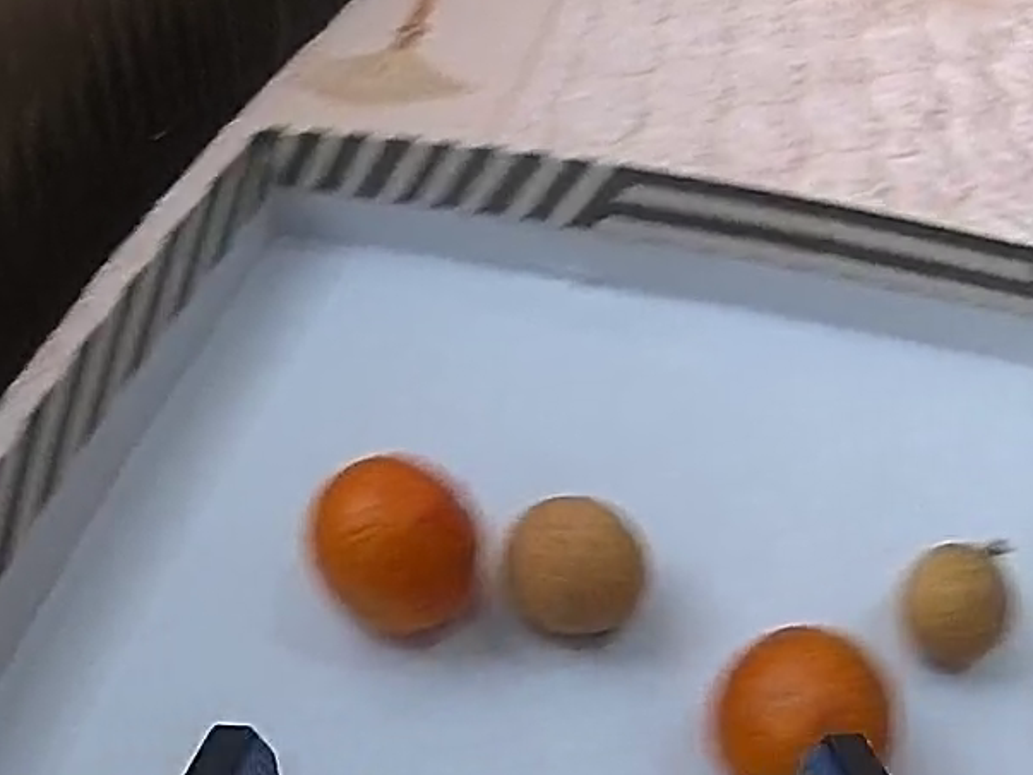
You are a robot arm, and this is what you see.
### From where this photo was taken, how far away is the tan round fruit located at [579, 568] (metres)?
0.191 metres

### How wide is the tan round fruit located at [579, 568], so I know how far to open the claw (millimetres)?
26 millimetres

